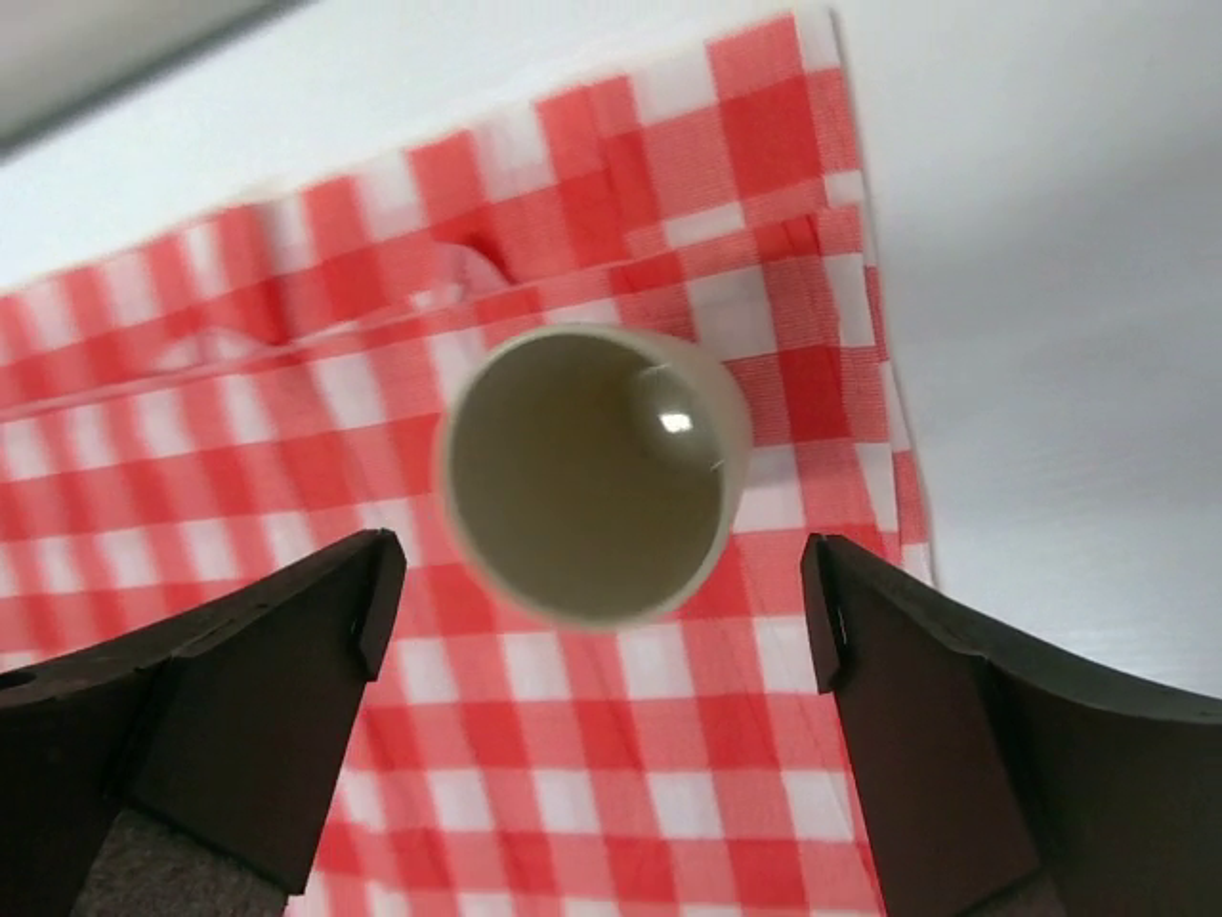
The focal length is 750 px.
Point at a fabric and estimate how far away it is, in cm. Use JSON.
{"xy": [226, 392], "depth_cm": 33.2}
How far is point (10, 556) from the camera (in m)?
0.413
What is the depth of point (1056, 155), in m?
0.228
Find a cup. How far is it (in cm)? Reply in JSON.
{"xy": [596, 444], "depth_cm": 25.6}
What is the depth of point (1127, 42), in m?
0.218
